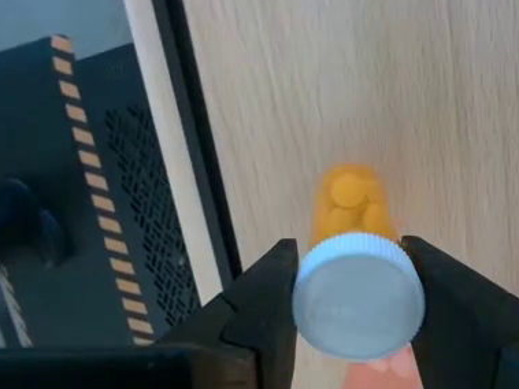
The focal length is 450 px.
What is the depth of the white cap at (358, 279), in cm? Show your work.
Physical span: about 2.5 cm
Endpoints: (358, 233), (358, 360)
Span in the image = 360 - 233 = 127 px
Distance from the camera = focal length * physical span / span in the image = 450 * 2.5 / 127 = 8.9 cm
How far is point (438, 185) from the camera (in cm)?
14.1
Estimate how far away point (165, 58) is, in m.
0.157
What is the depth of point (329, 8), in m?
0.136
